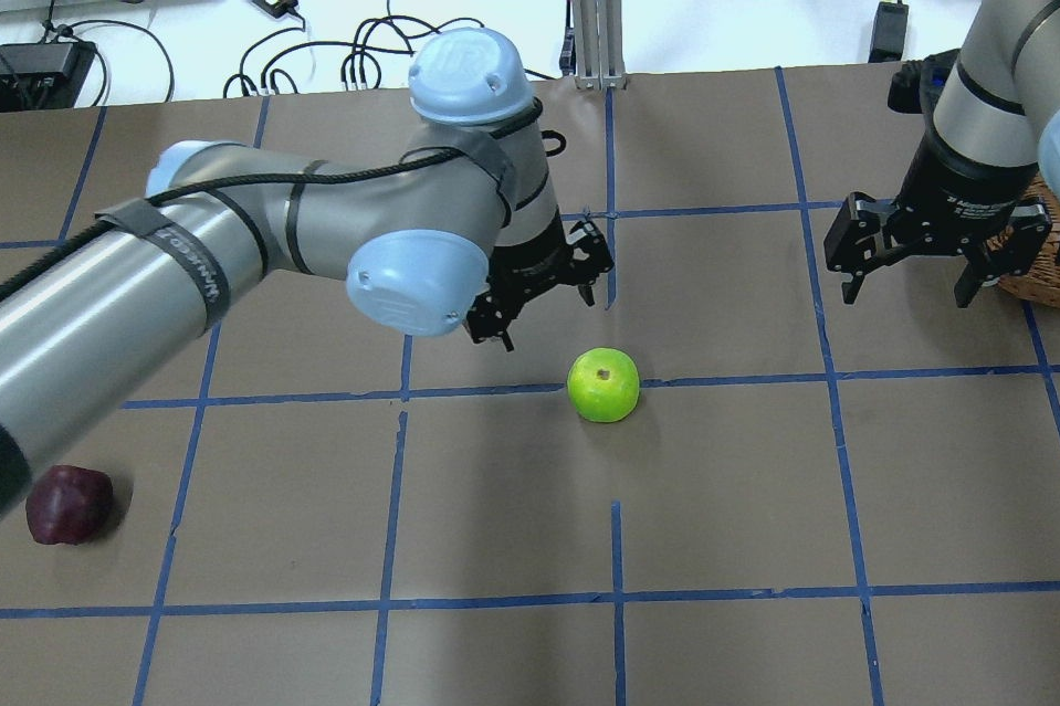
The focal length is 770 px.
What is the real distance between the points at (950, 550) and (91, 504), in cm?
89.0
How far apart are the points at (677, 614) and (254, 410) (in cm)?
53.6
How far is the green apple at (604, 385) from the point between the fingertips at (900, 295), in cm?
30.7
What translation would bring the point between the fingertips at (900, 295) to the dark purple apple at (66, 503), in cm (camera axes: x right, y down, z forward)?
-79.5, 19.3, 15.3
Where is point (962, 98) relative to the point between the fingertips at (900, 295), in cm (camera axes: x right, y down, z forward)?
-3.7, -9.1, -18.7
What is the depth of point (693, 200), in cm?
98.6
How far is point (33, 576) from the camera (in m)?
0.831
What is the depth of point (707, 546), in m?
0.802
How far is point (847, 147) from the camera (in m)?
1.002
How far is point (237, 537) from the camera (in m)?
0.832
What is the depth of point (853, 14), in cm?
121.4
